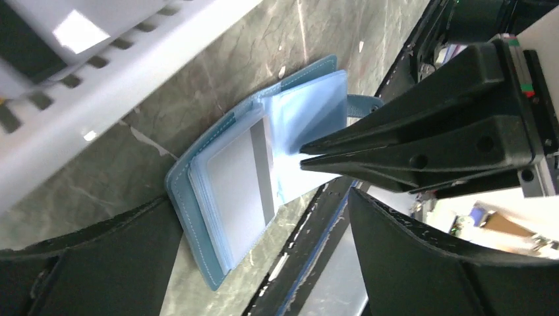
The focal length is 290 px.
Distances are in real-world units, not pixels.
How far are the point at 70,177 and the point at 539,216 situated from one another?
2486 mm

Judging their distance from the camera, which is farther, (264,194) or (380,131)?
(264,194)

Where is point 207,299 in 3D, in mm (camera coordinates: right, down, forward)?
(-54, 106, 214)

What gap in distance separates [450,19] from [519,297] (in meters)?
0.422

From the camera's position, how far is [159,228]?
0.114 m

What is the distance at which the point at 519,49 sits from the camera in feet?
0.424

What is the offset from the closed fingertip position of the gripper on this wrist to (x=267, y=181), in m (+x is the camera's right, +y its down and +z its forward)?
(-0.001, -0.003, 0.044)

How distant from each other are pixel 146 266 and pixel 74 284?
0.038 metres

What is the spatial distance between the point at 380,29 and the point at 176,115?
8.68 inches

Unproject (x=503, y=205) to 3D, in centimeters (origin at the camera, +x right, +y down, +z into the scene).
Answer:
(155.4, 31.4, 194.8)

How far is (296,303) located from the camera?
13.37 inches

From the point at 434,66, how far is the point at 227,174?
1.230 ft

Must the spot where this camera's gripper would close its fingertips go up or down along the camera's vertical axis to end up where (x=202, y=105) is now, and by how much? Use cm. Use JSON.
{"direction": "up", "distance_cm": 4.6}

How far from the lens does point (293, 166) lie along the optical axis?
8.34 inches

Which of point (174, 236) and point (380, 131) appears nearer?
point (174, 236)

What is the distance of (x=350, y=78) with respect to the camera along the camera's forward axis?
0.850 feet

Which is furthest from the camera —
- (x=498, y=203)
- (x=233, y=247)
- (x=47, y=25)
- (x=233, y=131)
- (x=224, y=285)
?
(x=498, y=203)

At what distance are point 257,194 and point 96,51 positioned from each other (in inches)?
4.58

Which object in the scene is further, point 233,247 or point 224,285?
point 224,285

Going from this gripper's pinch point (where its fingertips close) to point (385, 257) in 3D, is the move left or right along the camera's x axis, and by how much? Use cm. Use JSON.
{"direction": "right", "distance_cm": 4.3}

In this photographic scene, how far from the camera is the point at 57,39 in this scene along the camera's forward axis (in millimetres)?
97

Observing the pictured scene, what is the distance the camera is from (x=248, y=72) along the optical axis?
16.6 cm

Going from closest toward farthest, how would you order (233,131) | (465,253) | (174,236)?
(465,253) < (174,236) < (233,131)

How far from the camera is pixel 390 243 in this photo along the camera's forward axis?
93 mm

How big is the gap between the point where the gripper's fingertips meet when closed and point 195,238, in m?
0.047

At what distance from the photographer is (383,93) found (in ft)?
1.073

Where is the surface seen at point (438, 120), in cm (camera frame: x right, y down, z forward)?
(9.0, -2.2, 15.9)
